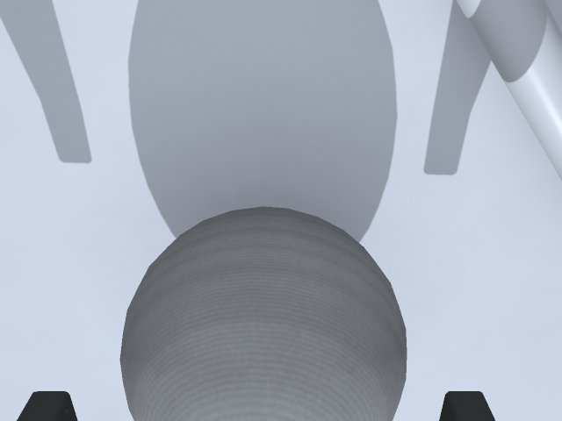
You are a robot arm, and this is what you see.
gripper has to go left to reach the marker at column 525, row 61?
no
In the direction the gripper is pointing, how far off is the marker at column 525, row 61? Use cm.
2.8 centimetres
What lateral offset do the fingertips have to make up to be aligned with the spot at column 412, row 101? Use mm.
right 39 millimetres
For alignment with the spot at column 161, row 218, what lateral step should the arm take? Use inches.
left 1.2 inches
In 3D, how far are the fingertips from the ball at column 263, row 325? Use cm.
4.0 centimetres
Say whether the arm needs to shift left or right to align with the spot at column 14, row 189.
left
